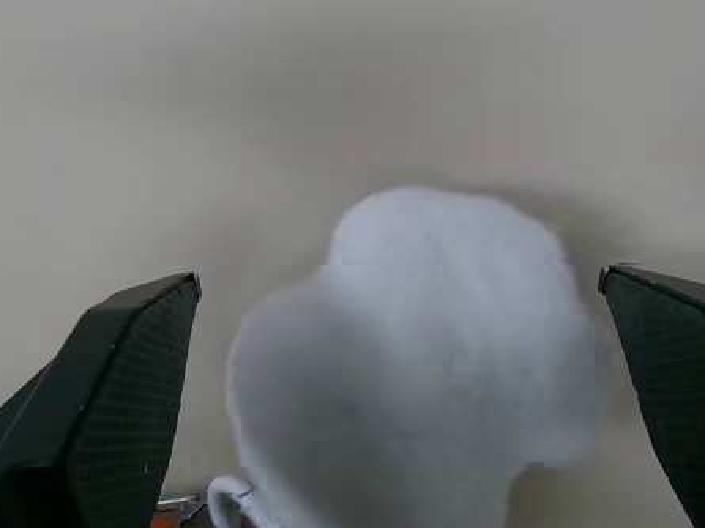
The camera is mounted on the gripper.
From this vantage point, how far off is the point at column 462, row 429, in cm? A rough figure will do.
The point at column 462, row 429 sits about 10 centimetres away.
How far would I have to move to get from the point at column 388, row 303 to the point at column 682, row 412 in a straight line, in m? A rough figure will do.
About 0.04 metres, straight-line.
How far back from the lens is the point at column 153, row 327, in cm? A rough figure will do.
I'd estimate 8 centimetres.
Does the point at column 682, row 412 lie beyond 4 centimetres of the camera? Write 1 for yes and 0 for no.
1
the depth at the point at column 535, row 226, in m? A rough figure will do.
That's 0.11 metres.
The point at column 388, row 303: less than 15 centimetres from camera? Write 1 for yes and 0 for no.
1
